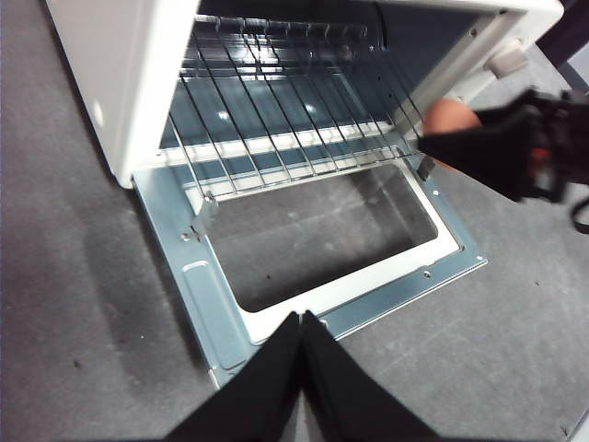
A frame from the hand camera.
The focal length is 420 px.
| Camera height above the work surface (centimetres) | 30.1 |
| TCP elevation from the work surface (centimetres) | 19.3 |
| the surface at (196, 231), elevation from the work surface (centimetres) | 4.2 |
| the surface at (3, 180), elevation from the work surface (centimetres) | 0.0 |
